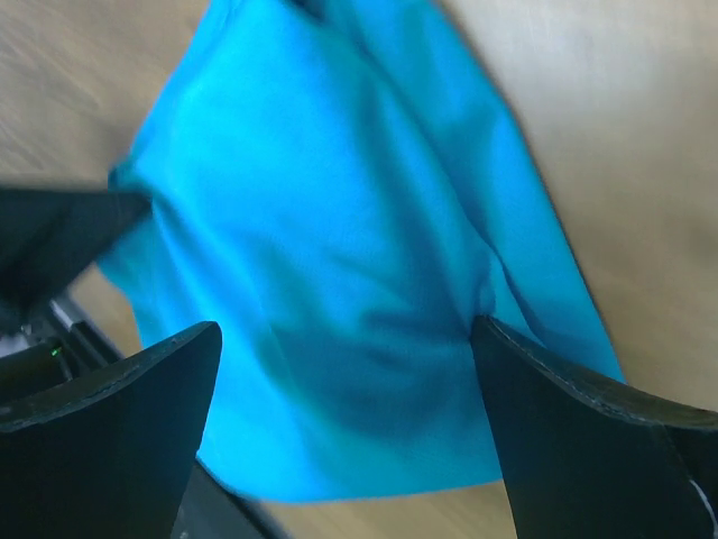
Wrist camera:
> Need depth of the spot at column 46, row 115 from the camera.
319 mm
> Is it the case that the spot at column 99, row 319 is closer to the camera than the spot at column 551, row 107? (Y/N)
N
> Work out how far the spot at column 99, row 319 is from the spot at column 606, row 502.
387 mm
> In three-dimensional space, how far apart are the spot at column 482, row 272 and the spot at column 46, row 115?
343 mm
> Report the point-to-point distance between the spot at column 229, row 493 and the spot at column 430, row 338.
231 mm
> Depth comparison between the spot at column 430, row 338 and the spot at column 606, row 502: which is farther?
The spot at column 430, row 338
